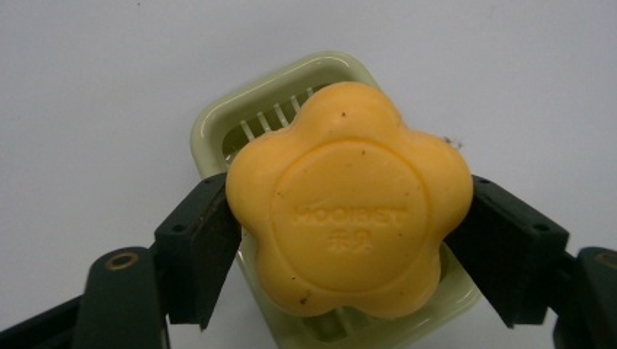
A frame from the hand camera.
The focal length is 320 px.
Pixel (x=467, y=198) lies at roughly 74 millimetres from the camera.
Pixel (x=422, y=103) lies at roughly 168 millimetres from the camera.
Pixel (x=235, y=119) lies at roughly 145 millimetres from the camera.
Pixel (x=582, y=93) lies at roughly 165 millimetres from the camera.
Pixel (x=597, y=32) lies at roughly 174 millimetres from the camera.
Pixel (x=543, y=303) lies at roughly 69 millimetres from the camera.
